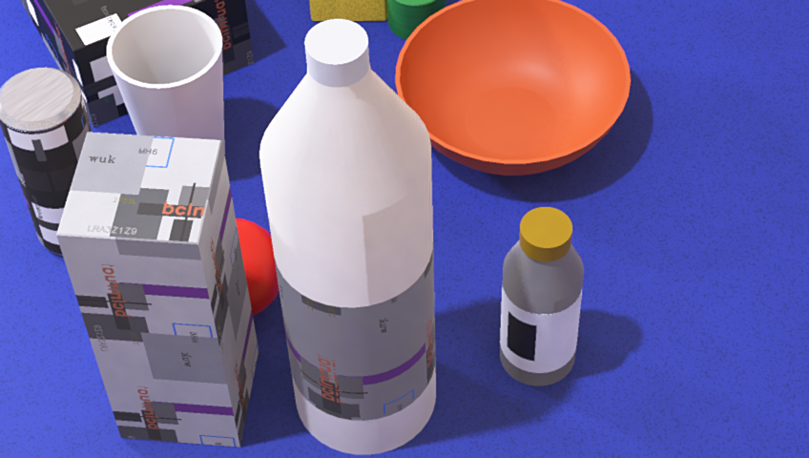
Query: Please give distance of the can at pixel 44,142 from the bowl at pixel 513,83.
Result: approx 35.1 cm
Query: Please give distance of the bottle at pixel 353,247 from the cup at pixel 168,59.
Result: approx 33.0 cm
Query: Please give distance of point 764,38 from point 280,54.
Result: approx 35.8 cm
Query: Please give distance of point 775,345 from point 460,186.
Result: approx 23.9 cm
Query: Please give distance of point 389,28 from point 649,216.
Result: approx 25.4 cm
